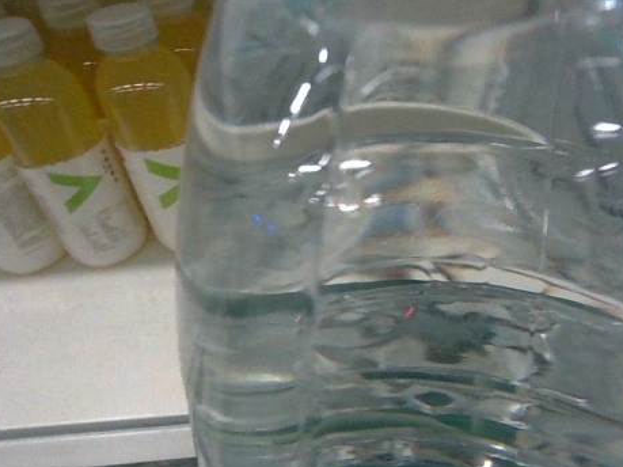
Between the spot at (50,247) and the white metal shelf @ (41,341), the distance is 3 inches.
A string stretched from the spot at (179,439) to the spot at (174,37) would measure 11 inches.
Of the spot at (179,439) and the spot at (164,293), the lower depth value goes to the spot at (179,439).
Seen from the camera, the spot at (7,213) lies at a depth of 17 inches.
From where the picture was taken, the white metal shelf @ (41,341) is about 17 inches away.
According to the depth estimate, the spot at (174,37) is 15 inches from the camera.
